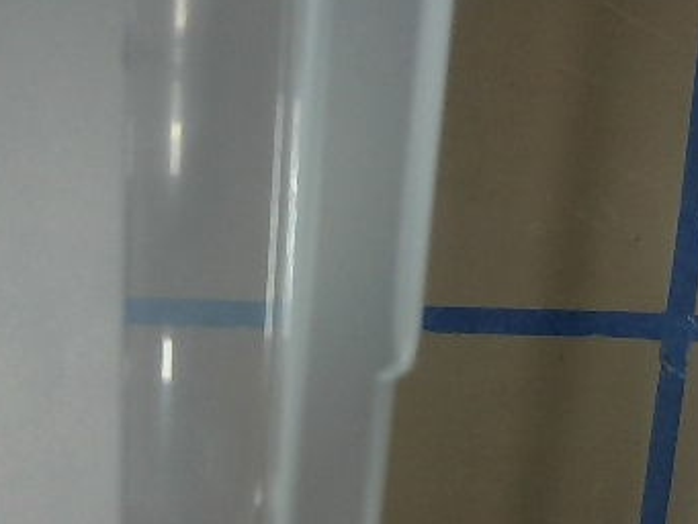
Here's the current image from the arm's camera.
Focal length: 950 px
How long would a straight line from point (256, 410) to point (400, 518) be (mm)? 68mm
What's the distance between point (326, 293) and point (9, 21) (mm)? 130mm
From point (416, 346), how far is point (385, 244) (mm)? 39mm
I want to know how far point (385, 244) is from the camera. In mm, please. 322mm
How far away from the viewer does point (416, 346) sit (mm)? 333mm
